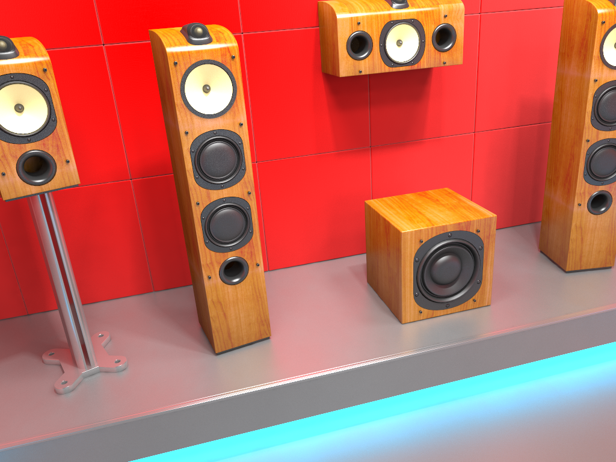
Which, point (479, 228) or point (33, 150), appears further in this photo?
point (479, 228)

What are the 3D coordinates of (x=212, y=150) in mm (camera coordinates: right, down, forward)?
(-281, -236, 1571)

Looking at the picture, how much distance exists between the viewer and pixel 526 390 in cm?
191

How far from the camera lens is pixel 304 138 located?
2.21 meters

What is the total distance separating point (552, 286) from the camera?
208 centimetres

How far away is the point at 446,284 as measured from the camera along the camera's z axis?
6.31 ft

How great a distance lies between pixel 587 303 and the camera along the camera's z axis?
1953mm

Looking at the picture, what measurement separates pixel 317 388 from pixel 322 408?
82mm

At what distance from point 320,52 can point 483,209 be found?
2.87 ft

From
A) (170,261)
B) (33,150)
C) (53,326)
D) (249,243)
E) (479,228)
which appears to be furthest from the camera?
(170,261)

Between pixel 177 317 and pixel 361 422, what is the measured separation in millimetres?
798

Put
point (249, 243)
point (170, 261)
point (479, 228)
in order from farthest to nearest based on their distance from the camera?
point (170, 261) → point (479, 228) → point (249, 243)

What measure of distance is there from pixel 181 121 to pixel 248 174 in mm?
260

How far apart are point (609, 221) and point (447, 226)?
765 mm

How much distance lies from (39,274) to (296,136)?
1.17 metres

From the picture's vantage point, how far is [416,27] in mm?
1934

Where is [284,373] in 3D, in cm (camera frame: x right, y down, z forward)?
(-7, 45, 170)

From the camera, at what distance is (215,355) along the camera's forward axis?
181 cm

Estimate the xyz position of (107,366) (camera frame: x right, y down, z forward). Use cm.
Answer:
(-66, 45, 176)

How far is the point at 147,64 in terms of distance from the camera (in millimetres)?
1957

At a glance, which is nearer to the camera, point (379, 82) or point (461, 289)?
point (461, 289)

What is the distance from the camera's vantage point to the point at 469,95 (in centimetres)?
234

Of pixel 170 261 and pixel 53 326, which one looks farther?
pixel 170 261
